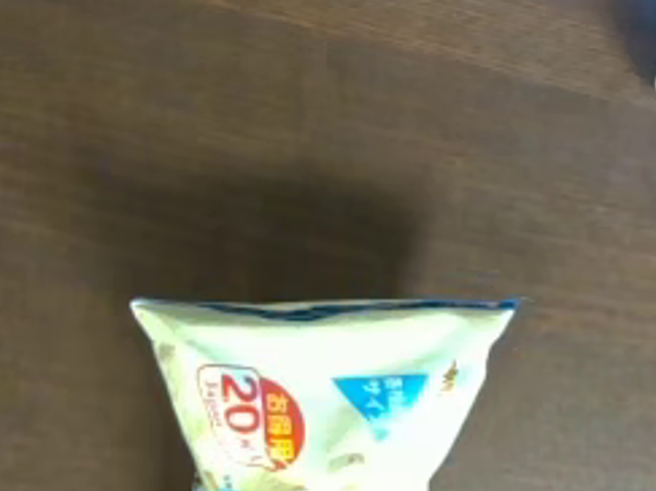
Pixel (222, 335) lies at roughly 24 cm from the camera.
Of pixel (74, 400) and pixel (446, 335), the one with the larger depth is pixel (74, 400).
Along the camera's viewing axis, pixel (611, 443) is 37 cm out.
